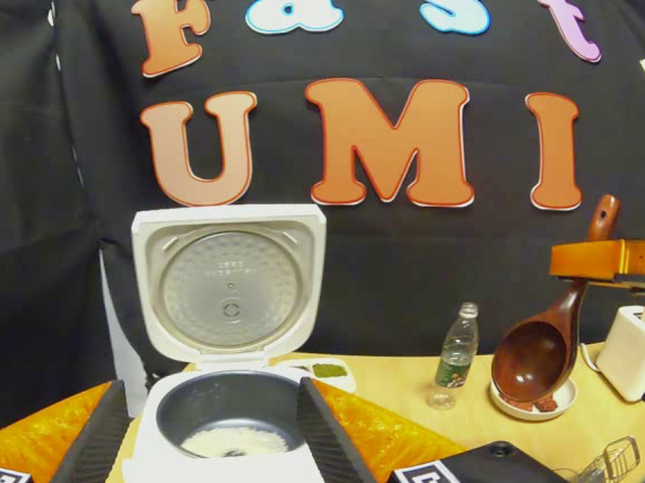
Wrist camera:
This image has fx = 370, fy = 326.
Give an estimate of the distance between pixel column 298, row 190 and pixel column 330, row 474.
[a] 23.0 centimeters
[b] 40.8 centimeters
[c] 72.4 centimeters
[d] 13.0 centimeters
c
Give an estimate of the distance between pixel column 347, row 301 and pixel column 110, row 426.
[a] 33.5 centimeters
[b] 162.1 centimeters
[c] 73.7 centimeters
c
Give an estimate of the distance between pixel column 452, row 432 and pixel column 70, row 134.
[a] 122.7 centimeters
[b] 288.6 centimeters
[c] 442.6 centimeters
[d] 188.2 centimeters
a
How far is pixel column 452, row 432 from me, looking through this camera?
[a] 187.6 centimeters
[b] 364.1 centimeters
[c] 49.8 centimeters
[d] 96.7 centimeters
c
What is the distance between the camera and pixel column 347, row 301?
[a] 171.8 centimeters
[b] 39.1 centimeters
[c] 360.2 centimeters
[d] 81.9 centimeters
d
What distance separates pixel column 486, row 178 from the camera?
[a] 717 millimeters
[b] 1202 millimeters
a
